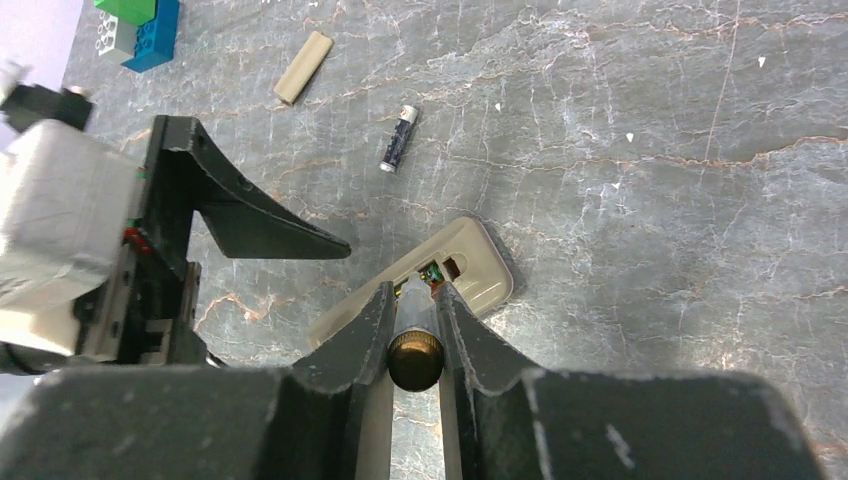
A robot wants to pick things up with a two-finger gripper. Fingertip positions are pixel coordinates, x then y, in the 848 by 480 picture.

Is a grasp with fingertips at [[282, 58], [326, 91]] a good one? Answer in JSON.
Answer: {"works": true}

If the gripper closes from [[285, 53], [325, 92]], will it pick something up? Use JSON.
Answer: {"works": true}

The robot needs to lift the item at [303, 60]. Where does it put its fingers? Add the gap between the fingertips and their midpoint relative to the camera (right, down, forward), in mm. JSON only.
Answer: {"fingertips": [[284, 61], [322, 90]], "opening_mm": 54, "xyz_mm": [-90, -126, 325]}

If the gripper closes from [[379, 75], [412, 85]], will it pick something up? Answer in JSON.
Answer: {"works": false, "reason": "misses"}

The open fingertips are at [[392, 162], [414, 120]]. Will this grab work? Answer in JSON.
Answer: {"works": false, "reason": "too_narrow"}

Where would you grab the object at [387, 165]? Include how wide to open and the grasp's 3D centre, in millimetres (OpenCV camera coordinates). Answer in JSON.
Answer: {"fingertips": [[386, 135], [421, 148]], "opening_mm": 29, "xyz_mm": [-12, -62, 270]}

